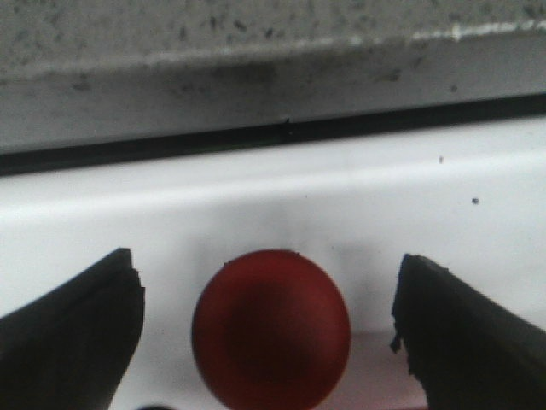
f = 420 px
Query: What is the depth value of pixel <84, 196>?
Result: The camera is 183 millimeters from pixel <84, 196>.
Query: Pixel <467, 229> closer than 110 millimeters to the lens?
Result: no
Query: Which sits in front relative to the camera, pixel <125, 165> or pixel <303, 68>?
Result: I'd say pixel <303, 68>.
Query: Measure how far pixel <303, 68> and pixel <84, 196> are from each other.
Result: It's about 124 millimeters.
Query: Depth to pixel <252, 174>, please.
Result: Close to 186 millimeters.
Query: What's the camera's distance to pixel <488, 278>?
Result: Pixel <488, 278> sits about 179 millimeters away.
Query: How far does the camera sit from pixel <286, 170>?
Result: Somewhere near 187 millimeters.
